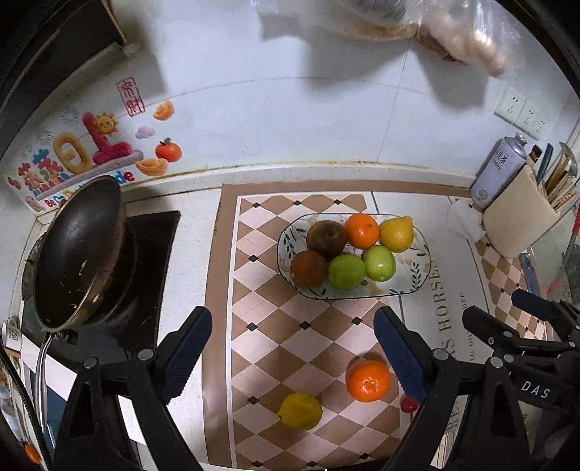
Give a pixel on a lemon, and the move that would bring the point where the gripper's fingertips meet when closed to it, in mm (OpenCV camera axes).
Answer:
[300,411], offset (12, 175, 95)

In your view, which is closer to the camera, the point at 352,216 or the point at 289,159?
the point at 352,216

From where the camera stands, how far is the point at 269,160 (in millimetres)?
438

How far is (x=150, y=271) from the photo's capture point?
0.373m

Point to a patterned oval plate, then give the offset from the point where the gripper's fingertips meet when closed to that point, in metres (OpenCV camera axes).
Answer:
(413,282), offset (0.210, 0.029, 0.208)

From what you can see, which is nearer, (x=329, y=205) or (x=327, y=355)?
(x=327, y=355)

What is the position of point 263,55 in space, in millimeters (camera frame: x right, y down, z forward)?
(-41, -283, 239)

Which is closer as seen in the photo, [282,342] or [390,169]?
[282,342]

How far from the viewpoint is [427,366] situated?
0.063 meters

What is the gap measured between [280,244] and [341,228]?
0.341ft

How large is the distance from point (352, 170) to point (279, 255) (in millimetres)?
253

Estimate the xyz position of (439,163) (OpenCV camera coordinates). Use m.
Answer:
(0.364, -0.202, 0.432)

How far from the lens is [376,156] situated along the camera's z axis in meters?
0.431

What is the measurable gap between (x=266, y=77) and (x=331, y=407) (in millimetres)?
516

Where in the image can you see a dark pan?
(76, 250)

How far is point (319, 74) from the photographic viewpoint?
0.273m

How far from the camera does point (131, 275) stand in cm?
31.5

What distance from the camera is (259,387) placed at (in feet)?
0.930

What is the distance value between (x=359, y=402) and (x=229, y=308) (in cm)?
25.9

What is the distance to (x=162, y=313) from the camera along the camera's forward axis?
33.8cm
